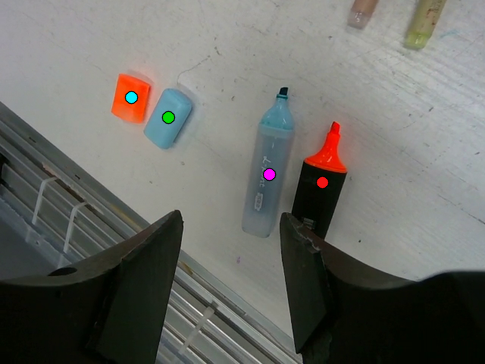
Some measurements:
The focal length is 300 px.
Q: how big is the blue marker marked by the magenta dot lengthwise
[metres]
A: About 0.102 metres.
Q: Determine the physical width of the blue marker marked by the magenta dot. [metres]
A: About 0.023 metres.
